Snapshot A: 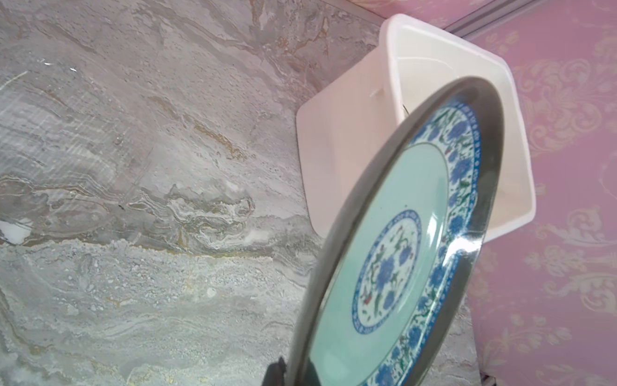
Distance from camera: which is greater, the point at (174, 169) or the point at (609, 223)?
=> the point at (609, 223)
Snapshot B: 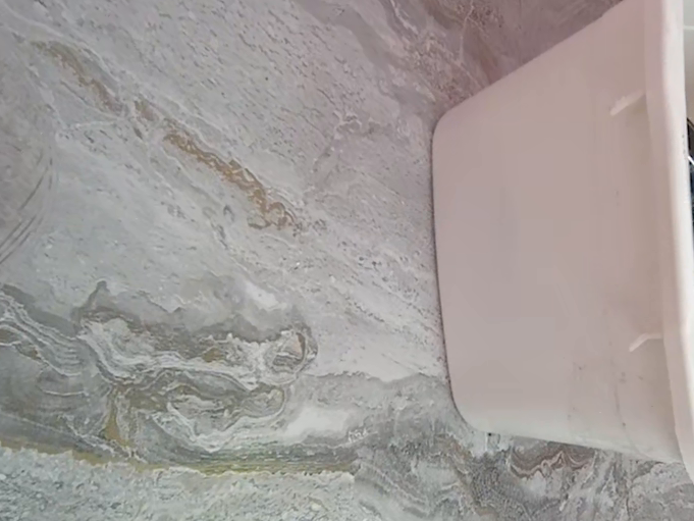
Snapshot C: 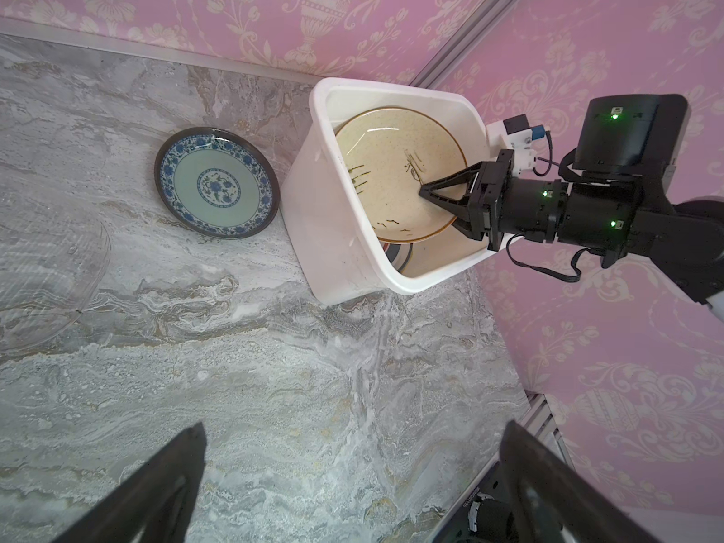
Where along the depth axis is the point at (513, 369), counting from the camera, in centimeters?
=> 66.0 centimeters
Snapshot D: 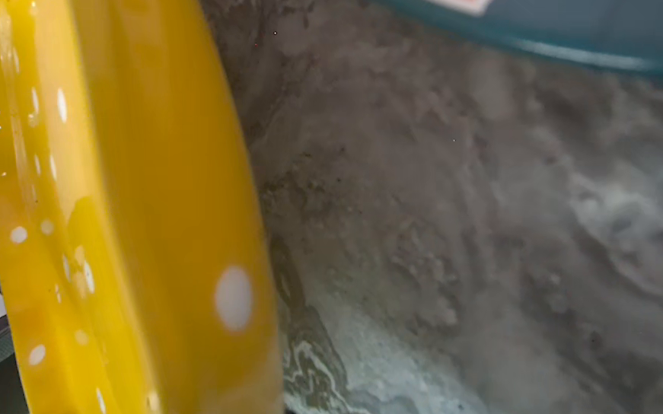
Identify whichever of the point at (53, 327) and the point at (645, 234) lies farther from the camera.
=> the point at (53, 327)
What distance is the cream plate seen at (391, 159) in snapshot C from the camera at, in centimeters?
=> 41.6 centimeters
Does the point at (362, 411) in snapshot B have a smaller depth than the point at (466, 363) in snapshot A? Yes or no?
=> yes
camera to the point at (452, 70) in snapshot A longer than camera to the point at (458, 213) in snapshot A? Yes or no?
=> yes
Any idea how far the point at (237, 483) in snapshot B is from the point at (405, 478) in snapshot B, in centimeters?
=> 9.5 centimeters
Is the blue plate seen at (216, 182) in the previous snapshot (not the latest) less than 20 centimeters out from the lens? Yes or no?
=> no
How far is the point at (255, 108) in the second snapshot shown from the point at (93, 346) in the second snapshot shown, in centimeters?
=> 12.8 centimeters
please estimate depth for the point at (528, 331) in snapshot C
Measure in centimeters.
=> 69.2 centimeters
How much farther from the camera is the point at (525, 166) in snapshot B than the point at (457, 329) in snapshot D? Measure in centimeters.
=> 23.6 centimeters
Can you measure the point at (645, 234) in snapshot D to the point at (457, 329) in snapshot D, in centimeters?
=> 3.7 centimeters
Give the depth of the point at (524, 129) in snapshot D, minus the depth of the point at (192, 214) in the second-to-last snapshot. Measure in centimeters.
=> -28.7 centimeters
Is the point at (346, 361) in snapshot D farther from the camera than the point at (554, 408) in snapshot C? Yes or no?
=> no
